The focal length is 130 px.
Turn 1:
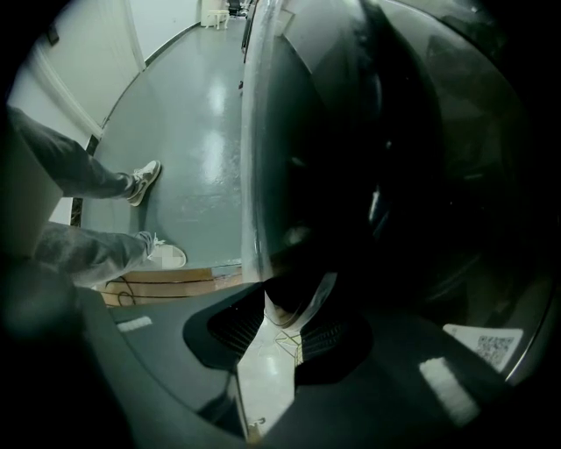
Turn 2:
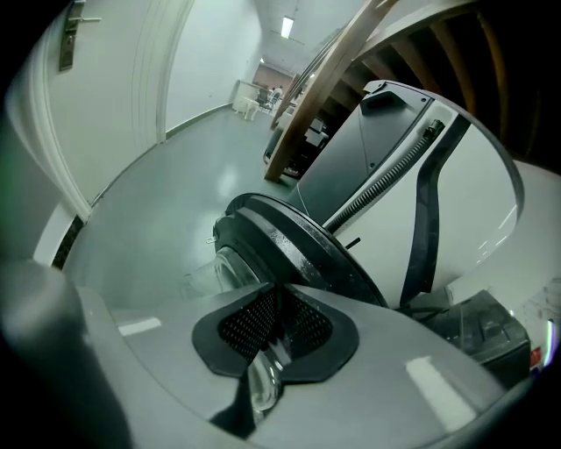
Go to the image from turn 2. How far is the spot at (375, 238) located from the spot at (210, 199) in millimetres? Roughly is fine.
988
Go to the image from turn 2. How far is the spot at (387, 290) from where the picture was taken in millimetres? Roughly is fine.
273
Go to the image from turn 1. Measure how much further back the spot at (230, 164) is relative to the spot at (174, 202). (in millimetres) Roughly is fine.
113
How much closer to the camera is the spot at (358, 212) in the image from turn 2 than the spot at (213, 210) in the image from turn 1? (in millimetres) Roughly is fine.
291
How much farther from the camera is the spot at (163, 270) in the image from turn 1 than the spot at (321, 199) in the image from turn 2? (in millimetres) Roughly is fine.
74
